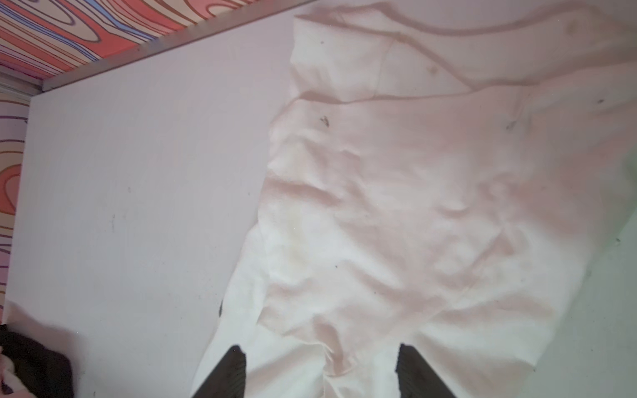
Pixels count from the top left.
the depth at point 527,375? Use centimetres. 16.5 cm
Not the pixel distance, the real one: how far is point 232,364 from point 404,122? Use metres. 0.187 m
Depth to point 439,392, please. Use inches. 2.7 in
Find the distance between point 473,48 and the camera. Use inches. 7.8 in
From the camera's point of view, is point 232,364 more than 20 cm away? No
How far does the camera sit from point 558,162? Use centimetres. 16.9 cm
